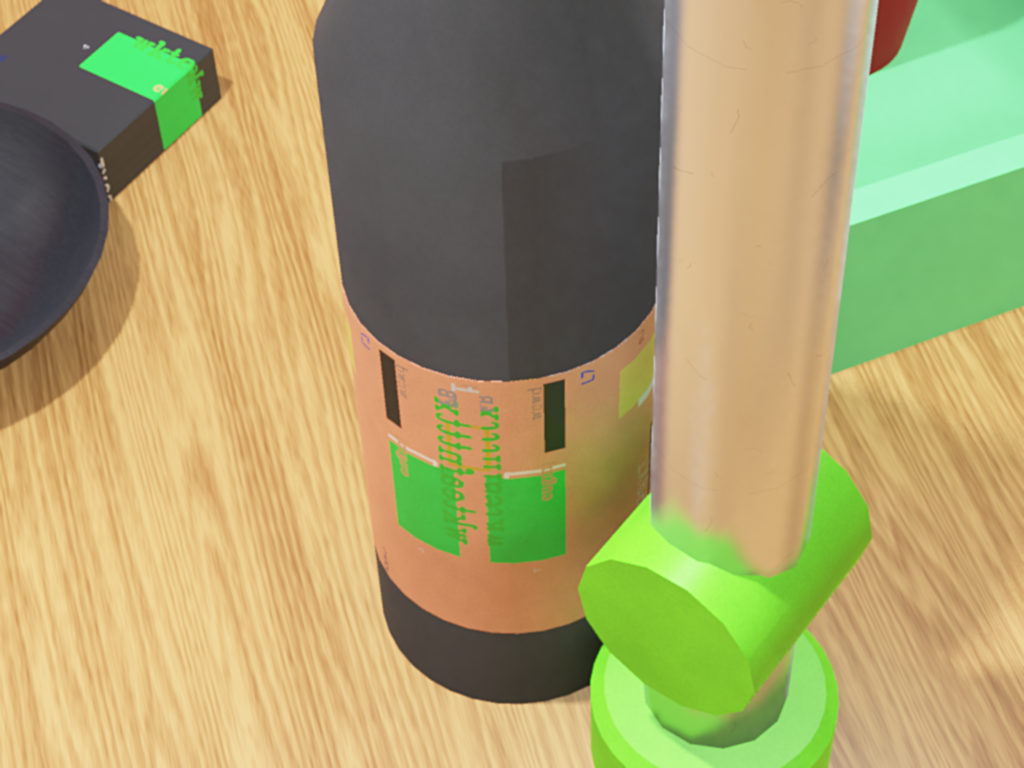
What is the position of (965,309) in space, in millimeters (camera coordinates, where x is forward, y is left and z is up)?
(740, -161, 26)

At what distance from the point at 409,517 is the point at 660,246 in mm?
158

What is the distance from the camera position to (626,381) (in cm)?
55.4

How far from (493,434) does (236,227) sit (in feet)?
0.886

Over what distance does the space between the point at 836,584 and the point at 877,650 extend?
10.9cm

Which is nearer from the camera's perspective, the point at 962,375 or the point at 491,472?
the point at 491,472

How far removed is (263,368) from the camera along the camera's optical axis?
2.438ft

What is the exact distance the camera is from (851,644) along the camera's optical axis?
0.662 m

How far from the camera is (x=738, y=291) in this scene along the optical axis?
0.455 m

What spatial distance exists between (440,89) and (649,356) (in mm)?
120

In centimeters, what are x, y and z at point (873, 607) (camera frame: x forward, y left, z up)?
(67.1, -11.6, -7.2)

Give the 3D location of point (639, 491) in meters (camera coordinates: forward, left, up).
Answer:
(0.602, -0.037, -0.031)

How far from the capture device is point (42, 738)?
647 millimetres

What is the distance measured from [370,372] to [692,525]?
98mm

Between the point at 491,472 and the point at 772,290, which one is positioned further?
the point at 491,472

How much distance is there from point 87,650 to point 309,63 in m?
0.288

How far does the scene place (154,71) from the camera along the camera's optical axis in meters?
0.807

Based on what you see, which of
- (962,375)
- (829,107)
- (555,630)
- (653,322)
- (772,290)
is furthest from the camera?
(962,375)

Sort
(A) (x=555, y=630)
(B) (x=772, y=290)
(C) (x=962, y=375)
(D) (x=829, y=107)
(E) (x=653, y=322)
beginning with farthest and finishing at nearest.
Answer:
(C) (x=962, y=375) → (A) (x=555, y=630) → (E) (x=653, y=322) → (B) (x=772, y=290) → (D) (x=829, y=107)

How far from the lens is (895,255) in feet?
2.296

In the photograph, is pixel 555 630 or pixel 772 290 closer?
pixel 772 290

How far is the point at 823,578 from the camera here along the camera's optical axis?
0.552 metres

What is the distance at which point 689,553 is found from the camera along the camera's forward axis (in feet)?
1.749
